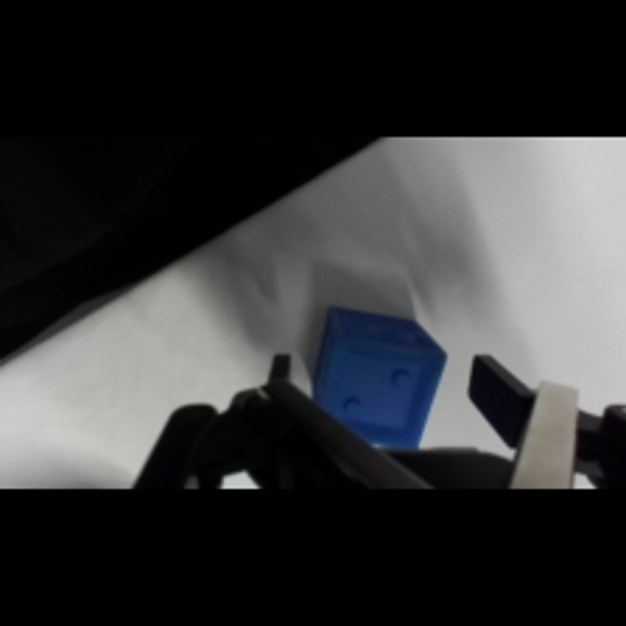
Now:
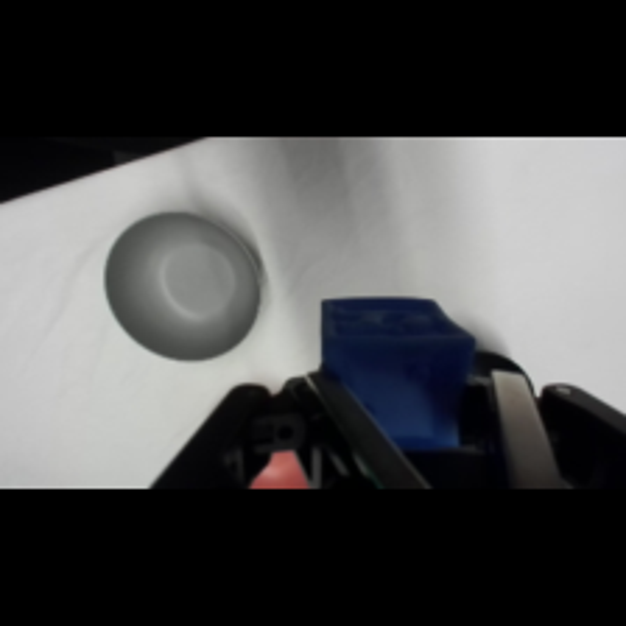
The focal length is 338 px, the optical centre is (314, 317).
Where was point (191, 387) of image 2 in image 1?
out of view
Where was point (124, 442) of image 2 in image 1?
out of view
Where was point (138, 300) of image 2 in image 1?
out of view
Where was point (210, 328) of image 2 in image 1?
out of view
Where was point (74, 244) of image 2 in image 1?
out of view
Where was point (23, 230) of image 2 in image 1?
out of view
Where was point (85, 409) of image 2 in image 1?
out of view
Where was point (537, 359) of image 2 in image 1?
out of view
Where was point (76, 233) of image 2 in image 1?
out of view
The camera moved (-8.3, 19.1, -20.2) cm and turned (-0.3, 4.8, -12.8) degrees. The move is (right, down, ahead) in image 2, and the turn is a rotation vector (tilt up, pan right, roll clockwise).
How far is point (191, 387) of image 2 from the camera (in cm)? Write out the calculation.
In image 1: out of view, so can't triangulate
Depth by eye ≈ 48.4 cm
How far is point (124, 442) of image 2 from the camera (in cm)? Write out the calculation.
In image 1: out of view, so can't triangulate
Depth by eye ≈ 50.7 cm
